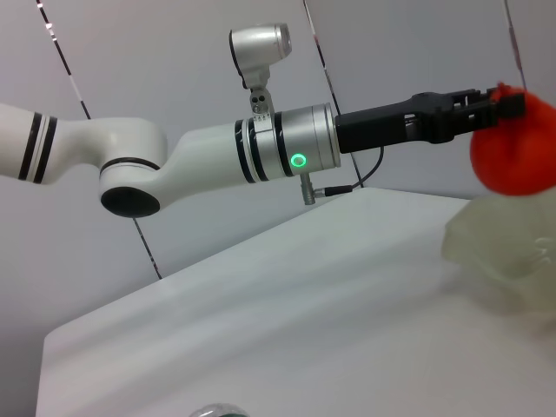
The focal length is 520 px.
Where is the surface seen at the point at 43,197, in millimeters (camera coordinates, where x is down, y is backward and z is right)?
(-19, -805, -365)

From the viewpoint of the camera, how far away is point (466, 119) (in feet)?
1.334

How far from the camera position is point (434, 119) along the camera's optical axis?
41.0 centimetres

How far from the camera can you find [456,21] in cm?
63.5

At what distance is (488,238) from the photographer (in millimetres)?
521

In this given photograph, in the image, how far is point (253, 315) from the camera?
61.3cm

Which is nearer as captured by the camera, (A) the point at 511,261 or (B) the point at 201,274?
(A) the point at 511,261

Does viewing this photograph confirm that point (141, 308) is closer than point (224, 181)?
No

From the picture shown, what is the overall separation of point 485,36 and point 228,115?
432mm

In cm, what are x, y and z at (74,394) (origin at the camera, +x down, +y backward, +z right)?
(20.1, -57.6, -22.7)

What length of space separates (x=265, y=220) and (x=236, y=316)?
1.099 feet

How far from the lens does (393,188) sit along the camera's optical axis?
2.980 feet

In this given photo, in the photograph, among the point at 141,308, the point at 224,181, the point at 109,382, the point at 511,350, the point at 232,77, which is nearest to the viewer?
the point at 511,350

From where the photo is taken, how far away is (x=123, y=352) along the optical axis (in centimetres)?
63.8

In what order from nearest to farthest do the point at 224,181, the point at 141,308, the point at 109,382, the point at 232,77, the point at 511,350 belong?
1. the point at 511,350
2. the point at 224,181
3. the point at 109,382
4. the point at 141,308
5. the point at 232,77

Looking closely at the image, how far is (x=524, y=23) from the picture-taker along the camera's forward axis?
1.816ft

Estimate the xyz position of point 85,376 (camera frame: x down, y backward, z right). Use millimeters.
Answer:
(192, -611, -228)

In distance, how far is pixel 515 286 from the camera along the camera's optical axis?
0.414 meters

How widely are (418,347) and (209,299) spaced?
13.31 inches

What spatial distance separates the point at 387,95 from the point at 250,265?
33.5 centimetres

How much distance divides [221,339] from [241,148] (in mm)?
243

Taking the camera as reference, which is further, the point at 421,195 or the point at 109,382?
the point at 421,195

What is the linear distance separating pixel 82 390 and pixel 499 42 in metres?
0.599
